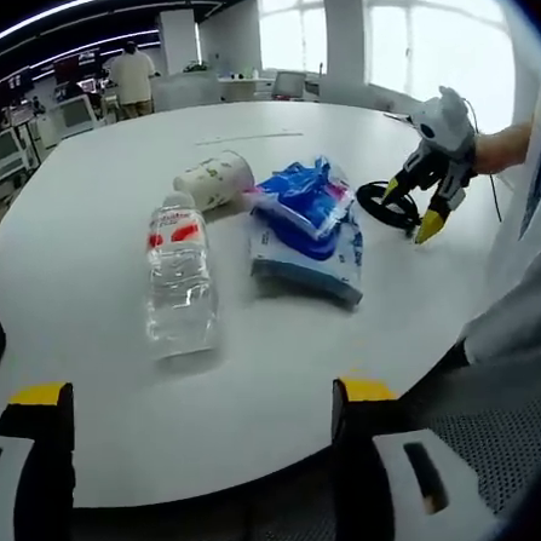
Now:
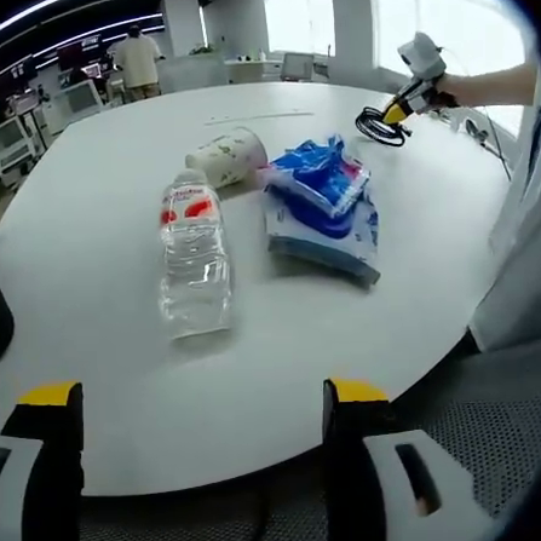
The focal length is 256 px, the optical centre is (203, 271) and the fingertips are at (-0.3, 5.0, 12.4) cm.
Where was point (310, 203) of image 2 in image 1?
[295, 226]
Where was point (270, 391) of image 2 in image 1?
[254, 407]
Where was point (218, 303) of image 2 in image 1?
[202, 324]
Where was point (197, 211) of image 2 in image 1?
[184, 235]
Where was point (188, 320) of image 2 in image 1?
[172, 341]
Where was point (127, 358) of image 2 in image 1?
[115, 376]
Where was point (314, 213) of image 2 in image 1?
[298, 235]
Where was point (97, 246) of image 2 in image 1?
[87, 266]
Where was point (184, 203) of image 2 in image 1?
[171, 228]
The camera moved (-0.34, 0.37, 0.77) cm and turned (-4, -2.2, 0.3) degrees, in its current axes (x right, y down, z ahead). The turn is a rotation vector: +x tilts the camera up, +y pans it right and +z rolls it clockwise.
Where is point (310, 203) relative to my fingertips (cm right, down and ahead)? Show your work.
In image 1: (295, 226)
Lens distortion: too large to triangulate
Estimated depth: about 23.0 cm
Right of the camera: about 10.5 cm
Down from the camera: about -6.7 cm
From the fingertips = (right, down, depth) - fingertips = (10.5, -6.7, 23.0) - (-0.3, 5.0, 12.4) = (10.8, -11.7, 10.6) cm
Would closing now pinch that exact spot? no
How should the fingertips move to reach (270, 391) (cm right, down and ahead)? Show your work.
In image 1: (254, 407)
Lens distortion: too large to triangulate
Estimated depth: about 15.0 cm
Right of the camera: about 4.3 cm
Down from the camera: about 7.8 cm
From the fingertips = (right, down, depth) - fingertips = (4.3, 7.8, 15.0) - (-0.3, 5.0, 12.4) = (4.6, 2.8, 2.6) cm
Would closing now pinch that exact spot? no
